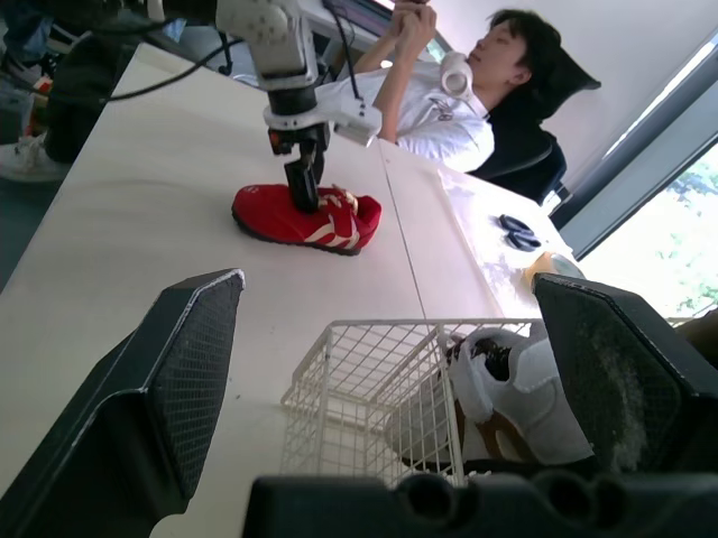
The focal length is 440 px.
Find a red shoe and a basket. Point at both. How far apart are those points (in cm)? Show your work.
Red shoe: at (342, 226), depth ≈ 43.9 cm
Basket: at (367, 402), depth ≈ 34.5 cm
Difference across the image ≈ 15.0 cm
Depth difference = 43.9 - 34.5 = 9.4 cm
Straight-line distance = sqrt(difference across the image^2 + depth difference^2) = sqrt(15.0^2 + 9.4^2) = 17.7 cm
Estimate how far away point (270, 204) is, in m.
0.422
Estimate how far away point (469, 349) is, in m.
0.216
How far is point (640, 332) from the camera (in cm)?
6.7
